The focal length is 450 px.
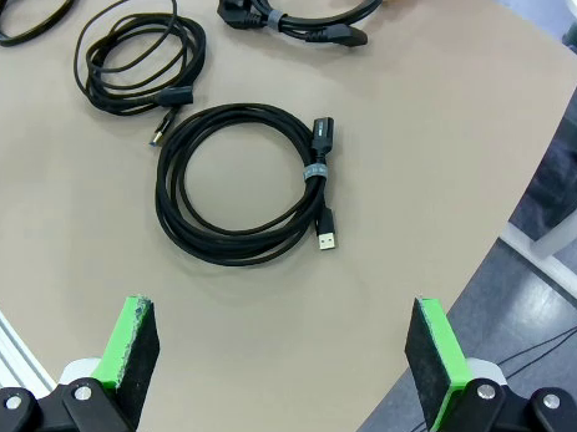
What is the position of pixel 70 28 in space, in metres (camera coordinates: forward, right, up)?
(0.488, -0.272, 0.240)

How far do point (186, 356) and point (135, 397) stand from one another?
24.3 cm

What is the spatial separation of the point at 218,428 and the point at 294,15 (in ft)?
1.347

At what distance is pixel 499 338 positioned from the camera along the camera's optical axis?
113.5 cm

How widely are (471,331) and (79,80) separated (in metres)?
1.126

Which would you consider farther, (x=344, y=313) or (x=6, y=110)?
(x=6, y=110)

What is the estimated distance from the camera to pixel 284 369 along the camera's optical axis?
331mm

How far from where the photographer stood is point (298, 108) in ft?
1.353

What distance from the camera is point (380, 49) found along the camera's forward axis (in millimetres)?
431

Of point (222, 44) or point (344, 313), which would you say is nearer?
point (344, 313)

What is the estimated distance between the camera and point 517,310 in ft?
3.794

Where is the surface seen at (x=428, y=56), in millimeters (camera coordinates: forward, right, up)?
(425, 143, 162)

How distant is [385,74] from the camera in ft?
1.378

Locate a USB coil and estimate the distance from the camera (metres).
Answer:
(237,182), 0.390 metres

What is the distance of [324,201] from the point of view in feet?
1.233

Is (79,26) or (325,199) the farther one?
(79,26)

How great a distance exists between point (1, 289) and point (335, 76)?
387 mm

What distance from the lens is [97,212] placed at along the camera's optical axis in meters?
0.391
